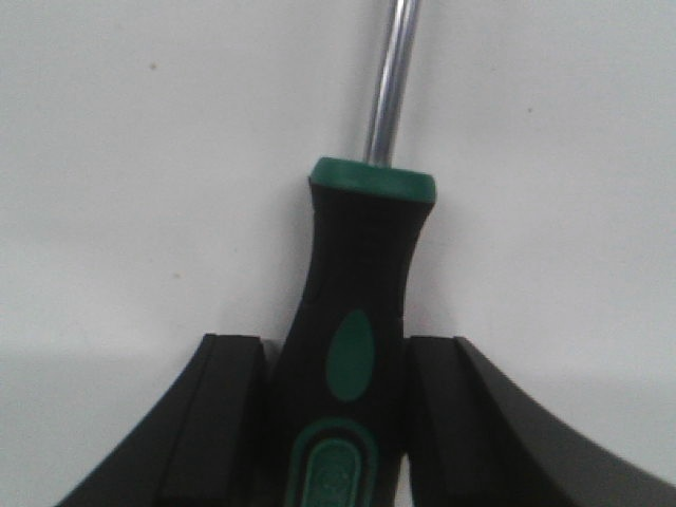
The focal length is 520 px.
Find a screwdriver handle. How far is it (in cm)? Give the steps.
Location: (336, 391)
Endpoints: (291, 330), (404, 344)
Apparent span = √((404 - 291)² + (344 - 330)²) = 114 px
Physical span ≈ 2.2 cm
Distance from the camera = focal length · physical span / apparent span = 520 · 2.2 / 114 = 10.0 cm
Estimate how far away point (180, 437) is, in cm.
7.7
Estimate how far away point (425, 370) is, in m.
0.098
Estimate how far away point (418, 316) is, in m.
0.122
